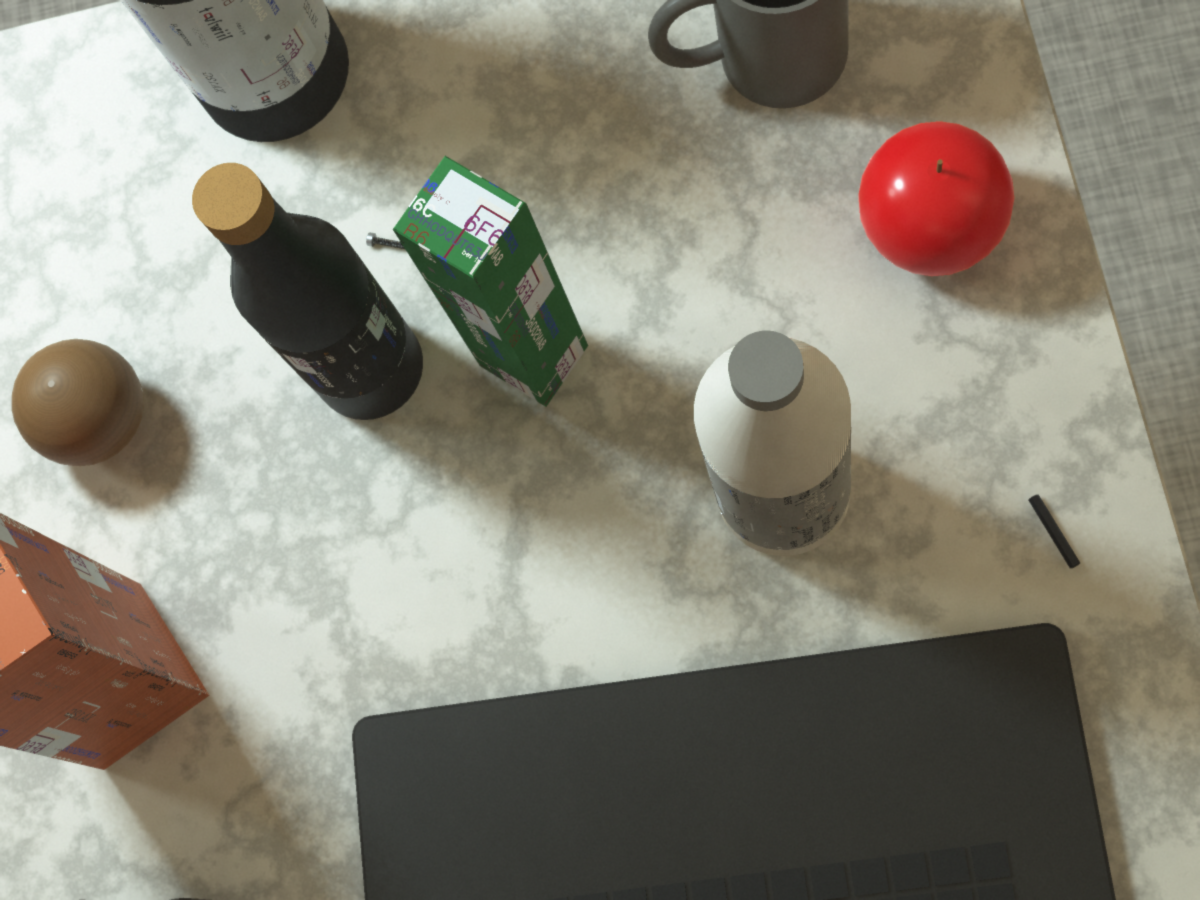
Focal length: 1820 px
distant one of the bottle seen at (776,442), the ball seen at (77,402) - The ball.
depth reading for the spot at pixel (724,606) - 91 cm.
depth at the spot at pixel (820,203) - 96 cm.
est. distance the ball seen at (77,402) to the mug seen at (765,46) - 39 cm.
viewer distance to the mug seen at (765,46) - 91 cm.
